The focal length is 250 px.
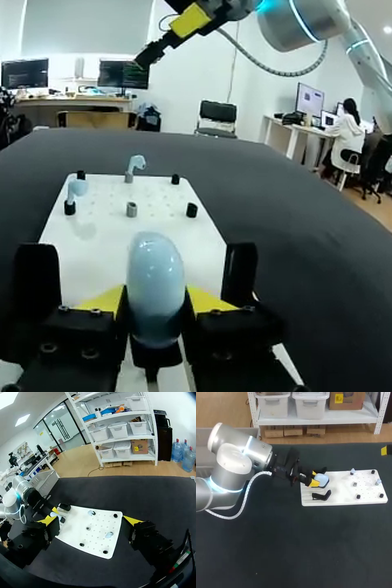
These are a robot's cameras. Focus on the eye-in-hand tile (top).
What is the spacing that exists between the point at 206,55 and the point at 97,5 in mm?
1395

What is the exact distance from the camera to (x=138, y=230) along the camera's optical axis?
0.21m

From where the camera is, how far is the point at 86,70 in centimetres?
228.0

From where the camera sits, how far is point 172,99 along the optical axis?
265.3 centimetres

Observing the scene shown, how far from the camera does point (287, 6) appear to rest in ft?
1.01

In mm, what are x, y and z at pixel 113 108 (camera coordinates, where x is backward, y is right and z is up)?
(-2061, -727, 808)

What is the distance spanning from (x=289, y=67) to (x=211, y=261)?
132.13 inches

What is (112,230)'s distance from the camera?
204mm

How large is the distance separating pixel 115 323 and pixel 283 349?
0.10 m

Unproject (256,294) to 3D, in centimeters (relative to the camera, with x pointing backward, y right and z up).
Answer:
(-17.2, 4.8, -7.3)

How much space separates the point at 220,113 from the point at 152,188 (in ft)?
6.19

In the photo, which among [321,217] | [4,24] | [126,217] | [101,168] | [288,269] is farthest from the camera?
[4,24]

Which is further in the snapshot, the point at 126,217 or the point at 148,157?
the point at 148,157

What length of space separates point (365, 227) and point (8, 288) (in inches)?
17.29

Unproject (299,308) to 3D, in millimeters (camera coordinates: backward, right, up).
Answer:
(-162, 82, -83)

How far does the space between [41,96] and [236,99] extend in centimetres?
216.7

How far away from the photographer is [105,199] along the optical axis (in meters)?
0.25

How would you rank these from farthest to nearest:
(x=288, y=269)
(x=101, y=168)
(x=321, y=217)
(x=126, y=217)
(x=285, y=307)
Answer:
(x=101, y=168) → (x=321, y=217) → (x=126, y=217) → (x=288, y=269) → (x=285, y=307)

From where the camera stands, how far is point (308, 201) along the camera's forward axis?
362mm

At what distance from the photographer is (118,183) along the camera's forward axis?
293mm

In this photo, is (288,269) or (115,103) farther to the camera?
(115,103)

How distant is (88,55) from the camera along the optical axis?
7.261 ft

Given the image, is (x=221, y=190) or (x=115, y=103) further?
(x=115, y=103)
